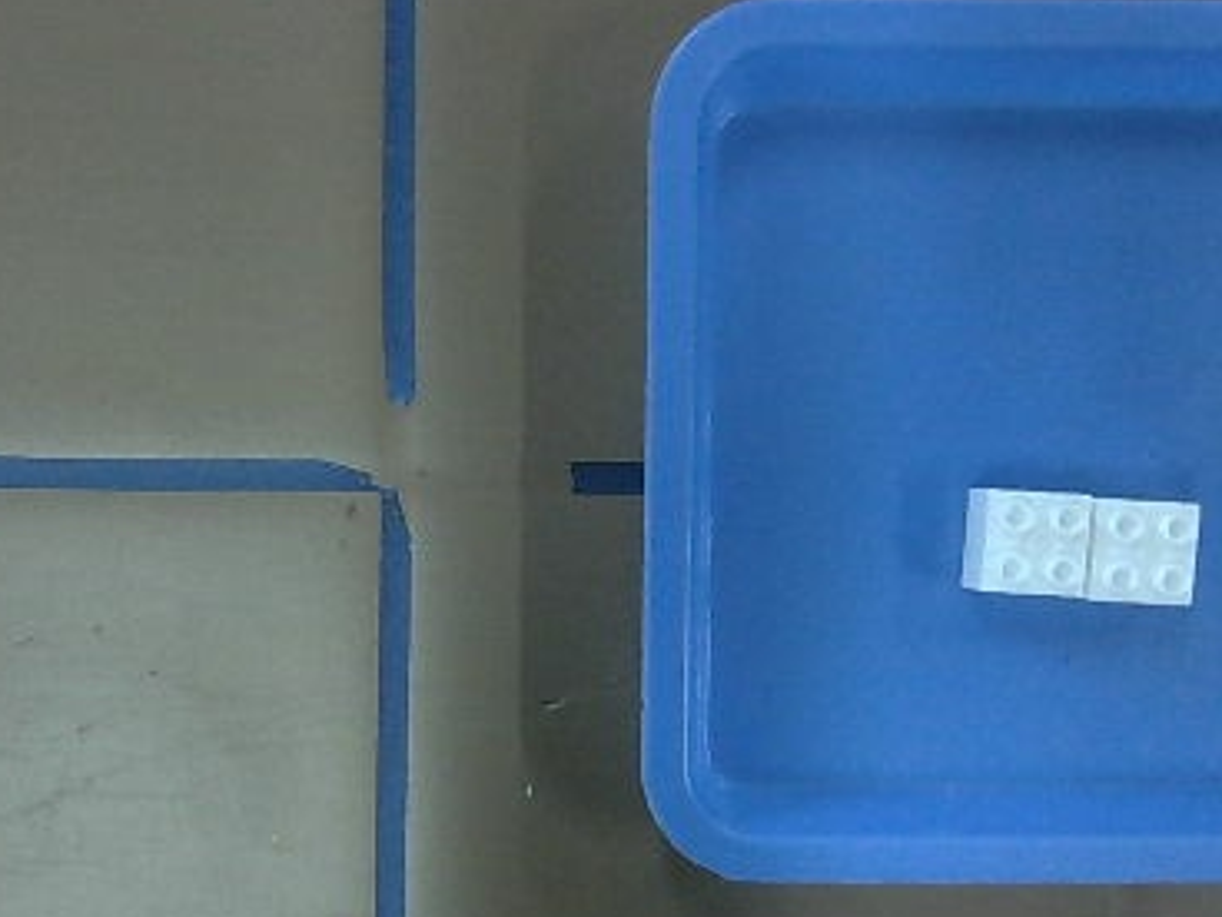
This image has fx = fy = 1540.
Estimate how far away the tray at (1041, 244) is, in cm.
46.4
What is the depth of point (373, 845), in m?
0.51
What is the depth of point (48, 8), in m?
0.48
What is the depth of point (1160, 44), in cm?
45.5
